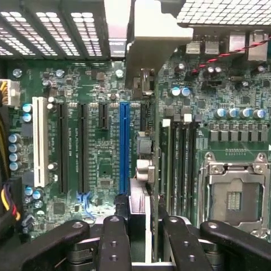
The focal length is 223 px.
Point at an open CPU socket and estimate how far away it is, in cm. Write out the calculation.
Position in the image: (234, 197)
Edge pixels: (201, 193), (267, 195)
Apparent span = sqrt((267 - 201)**2 + (195 - 193)**2) = 66 px
Physical span ~ 7.2 cm
Distance from the camera = focal length * physical span / apparent span = 223 * 7.2 / 66 = 24.3 cm
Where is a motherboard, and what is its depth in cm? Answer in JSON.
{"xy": [98, 169], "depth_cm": 22.6}
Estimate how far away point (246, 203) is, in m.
0.231
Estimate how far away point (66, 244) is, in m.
0.091
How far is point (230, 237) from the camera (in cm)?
9.2
